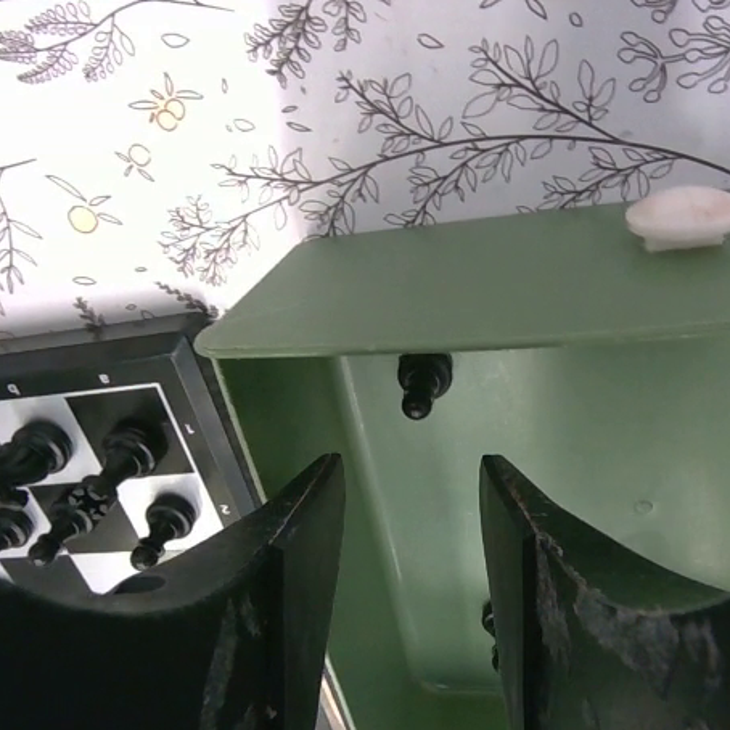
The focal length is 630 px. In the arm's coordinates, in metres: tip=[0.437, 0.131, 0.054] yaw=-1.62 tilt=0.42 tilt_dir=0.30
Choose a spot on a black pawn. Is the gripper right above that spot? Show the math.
Black pawn: pixel (171, 515)
Going straight down, the gripper lands at: (430, 392)
Error right in the picture: about -0.081 m
Error up in the picture: about -0.041 m
Picture right, in the arm's axes = (cos(yaw), sin(yaw)) = (cos(-1.62), sin(-1.62)) = (-0.049, -0.999)
Picture up, in the arm's axes = (-sin(yaw), cos(yaw)) = (0.999, -0.049)
Move = error right * picture right + error up * picture up = -0.081 * (-0.049, -0.999) + (-0.041) * (0.999, -0.049) = (-0.037, 0.083) m
Target = tip + move = (0.437, 0.131) + (-0.037, 0.083) = (0.400, 0.214) m
Distance to move = sqrt((-0.037)^2 + 0.083^2) = 0.091 m
Lined up (within 0.02 m)? 0.091 >= 0.02, so no
